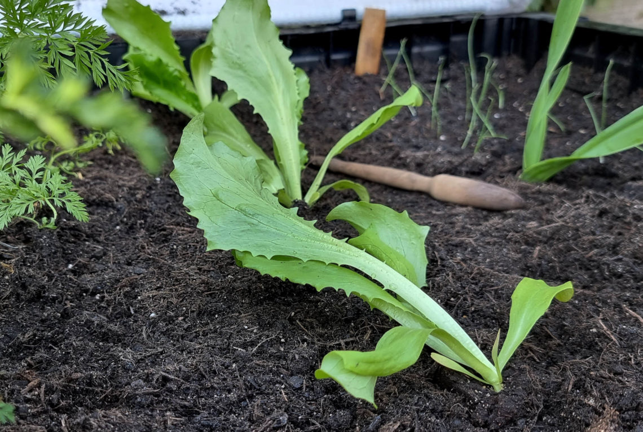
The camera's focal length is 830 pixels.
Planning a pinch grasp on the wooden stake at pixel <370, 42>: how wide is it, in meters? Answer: Best guess: 0.019 m.
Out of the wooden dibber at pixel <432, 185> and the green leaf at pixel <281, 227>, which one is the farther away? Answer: I'd go with the wooden dibber.
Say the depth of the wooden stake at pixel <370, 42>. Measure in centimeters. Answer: The depth is 66.4 cm.
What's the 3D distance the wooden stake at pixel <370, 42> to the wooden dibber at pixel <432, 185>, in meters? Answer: It comes to 0.196 m.
